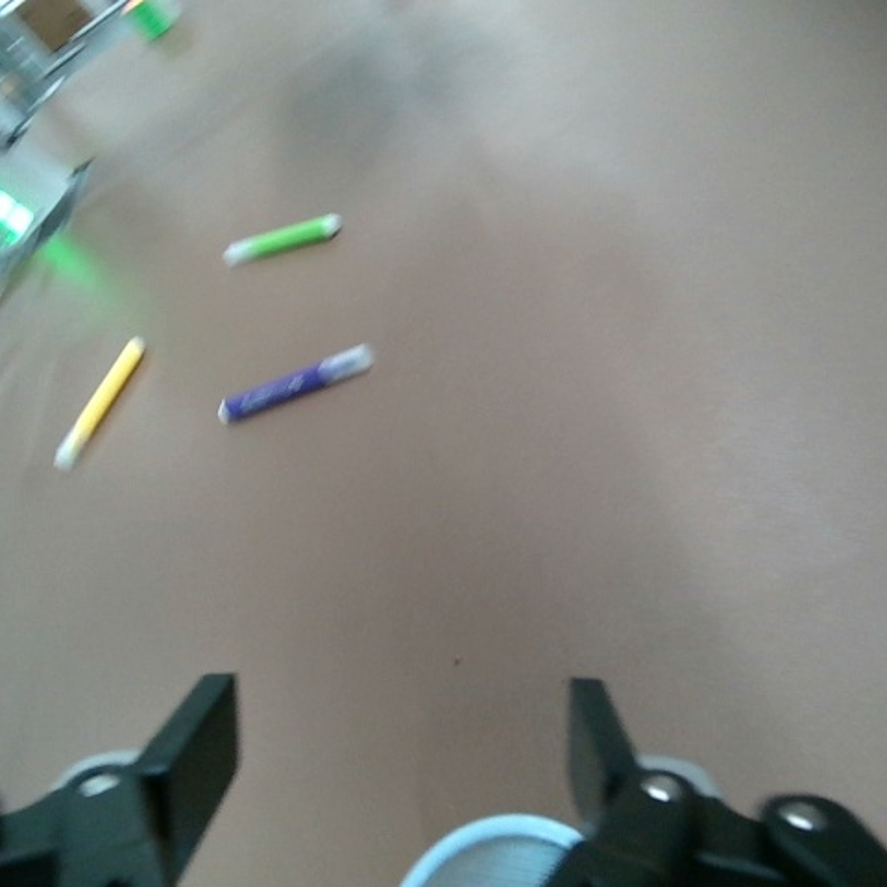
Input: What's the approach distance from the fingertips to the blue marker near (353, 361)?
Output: 0.354 m.
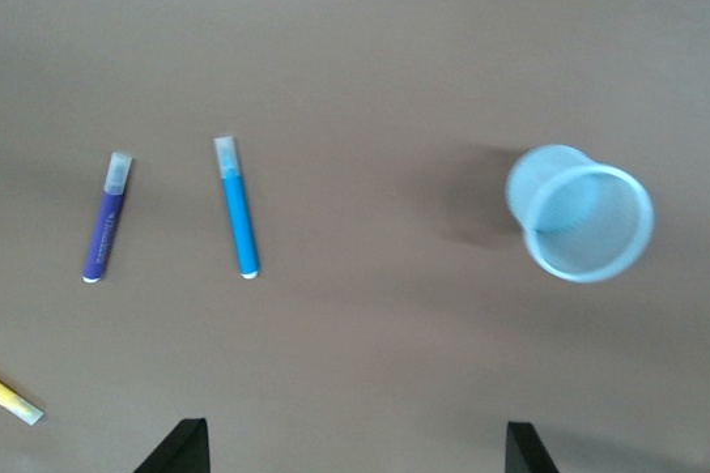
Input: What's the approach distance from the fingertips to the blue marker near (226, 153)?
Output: 0.293 m.
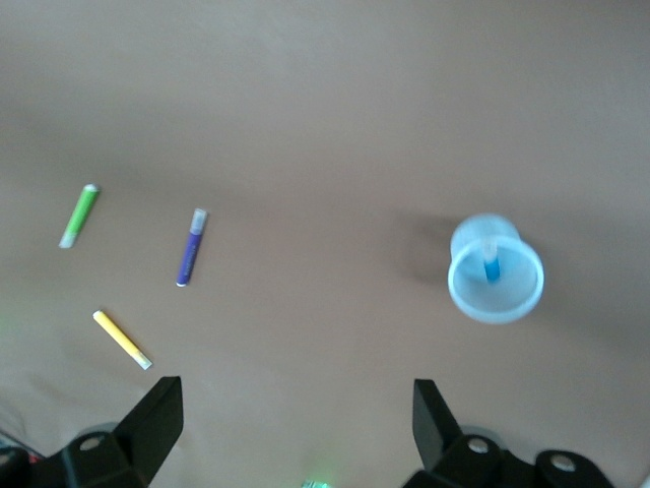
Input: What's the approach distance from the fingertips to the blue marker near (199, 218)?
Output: 0.408 m.
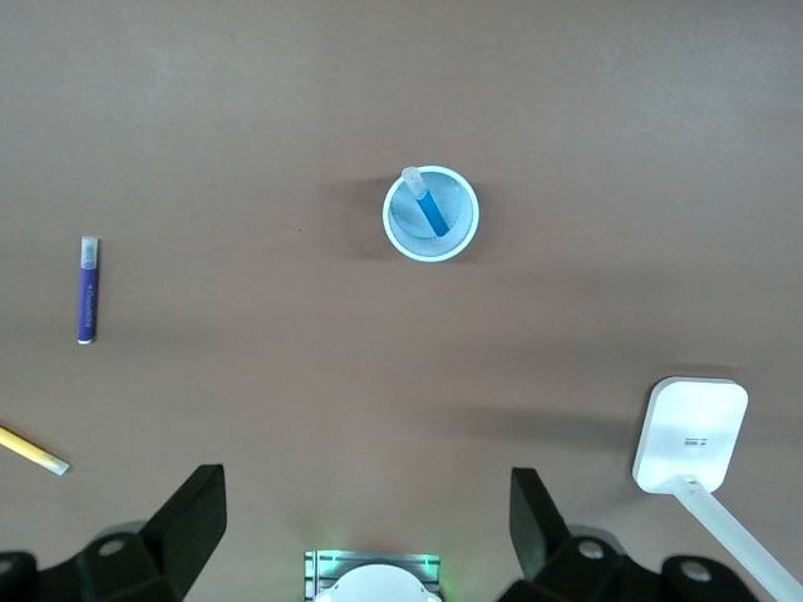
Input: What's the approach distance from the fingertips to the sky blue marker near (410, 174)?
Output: 0.292 m.
